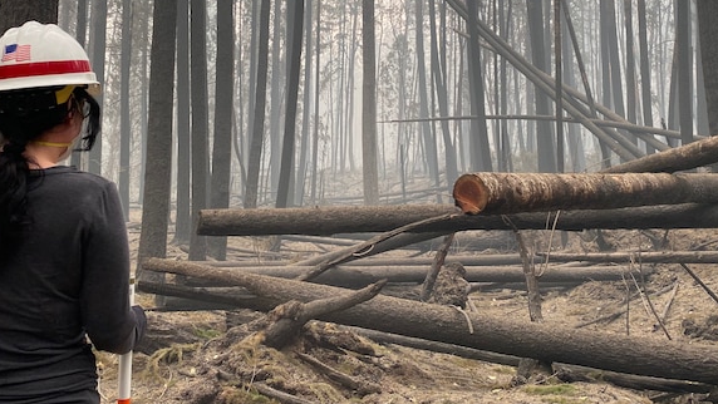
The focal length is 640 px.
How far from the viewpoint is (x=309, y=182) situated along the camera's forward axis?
37345 mm

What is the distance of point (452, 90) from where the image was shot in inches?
1555

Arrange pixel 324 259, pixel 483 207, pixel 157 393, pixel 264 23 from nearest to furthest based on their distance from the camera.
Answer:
pixel 483 207
pixel 157 393
pixel 324 259
pixel 264 23

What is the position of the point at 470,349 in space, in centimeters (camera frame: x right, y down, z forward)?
(96, 127, 551)

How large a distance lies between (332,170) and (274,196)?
41.4 feet

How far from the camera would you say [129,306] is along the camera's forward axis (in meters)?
1.73

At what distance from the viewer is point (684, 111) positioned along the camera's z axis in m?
10.3

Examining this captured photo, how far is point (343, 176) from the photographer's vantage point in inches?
1609

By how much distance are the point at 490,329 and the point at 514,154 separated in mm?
22990

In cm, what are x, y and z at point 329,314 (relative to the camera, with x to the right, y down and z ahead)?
(-23, 87, 495)

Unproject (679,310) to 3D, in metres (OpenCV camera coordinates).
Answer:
(3.95, 1.34, 7.78)

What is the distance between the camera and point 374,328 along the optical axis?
5177 millimetres

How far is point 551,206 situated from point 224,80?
8259mm

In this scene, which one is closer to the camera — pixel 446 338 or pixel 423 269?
pixel 446 338

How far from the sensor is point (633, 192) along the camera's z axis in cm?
481

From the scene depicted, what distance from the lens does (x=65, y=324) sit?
1641mm

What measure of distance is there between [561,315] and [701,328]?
224cm

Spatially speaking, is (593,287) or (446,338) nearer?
(446,338)

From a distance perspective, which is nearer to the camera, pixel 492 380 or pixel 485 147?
pixel 492 380

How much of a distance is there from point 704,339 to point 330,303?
388 cm

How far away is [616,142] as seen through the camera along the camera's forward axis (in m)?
12.9

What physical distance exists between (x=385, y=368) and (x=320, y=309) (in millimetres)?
722

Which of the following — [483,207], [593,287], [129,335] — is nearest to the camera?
[129,335]
